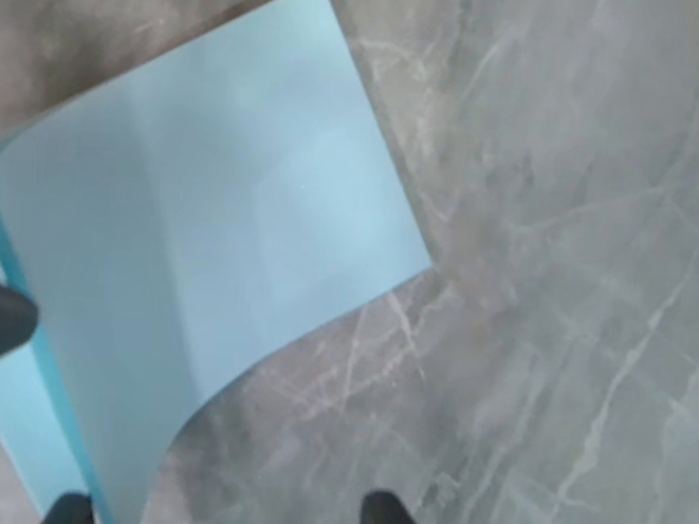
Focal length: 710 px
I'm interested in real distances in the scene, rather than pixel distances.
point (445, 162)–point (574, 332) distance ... 4 cm.
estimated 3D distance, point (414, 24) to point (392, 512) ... 8 cm.
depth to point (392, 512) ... 10 cm.
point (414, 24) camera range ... 13 cm.
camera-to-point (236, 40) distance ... 11 cm.
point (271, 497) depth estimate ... 14 cm.
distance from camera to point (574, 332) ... 16 cm.
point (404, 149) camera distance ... 14 cm.
